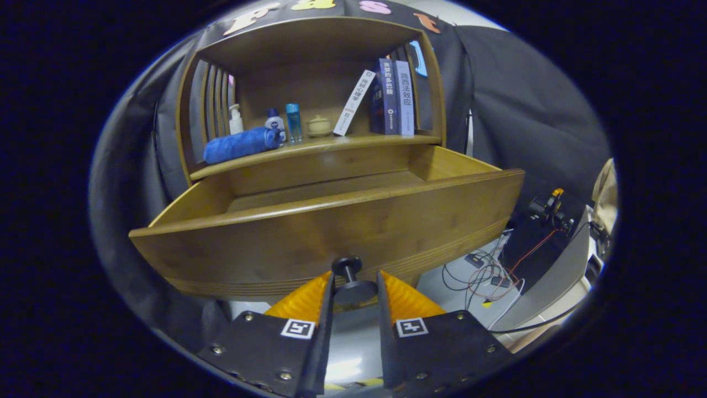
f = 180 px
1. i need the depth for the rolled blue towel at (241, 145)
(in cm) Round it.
29 cm
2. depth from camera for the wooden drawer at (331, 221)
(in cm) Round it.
13 cm
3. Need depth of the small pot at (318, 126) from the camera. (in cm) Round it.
47 cm
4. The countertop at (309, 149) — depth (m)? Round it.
0.29 m
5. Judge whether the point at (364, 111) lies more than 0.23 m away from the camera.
yes
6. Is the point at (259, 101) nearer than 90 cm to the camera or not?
yes
